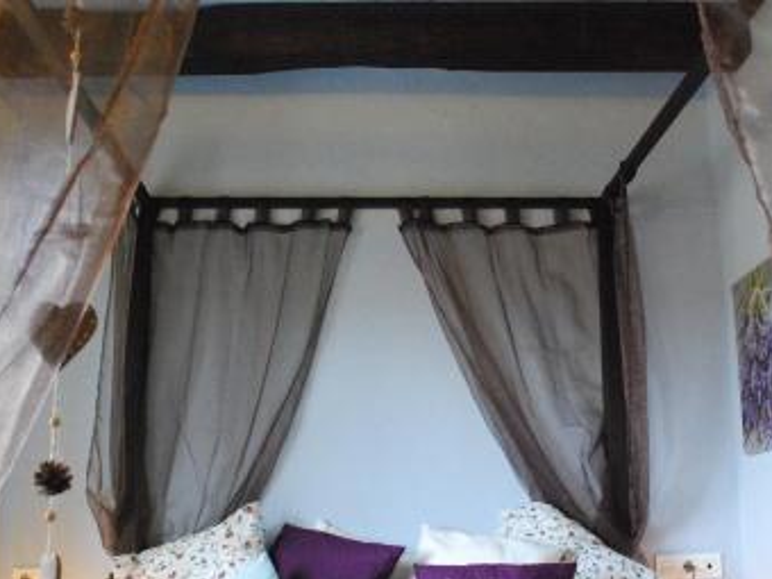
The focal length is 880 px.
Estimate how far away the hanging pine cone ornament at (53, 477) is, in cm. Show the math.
Opposite edges: (33, 477), (73, 477)
Physical span ≈ 7.8 cm
Apparent span = 73 - 33 = 40 px
Distance from the camera = focal length × physical span / apparent span = 880 × 7.8 / 40 = 171.6 cm
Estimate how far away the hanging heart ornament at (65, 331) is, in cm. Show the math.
Opposite edges: (32, 331), (96, 331)
Physical span ≈ 9.5 cm
Apparent span = 96 - 32 = 64 px
Distance from the camera = focal length × physical span / apparent span = 880 × 9.5 / 64 = 130.6 cm
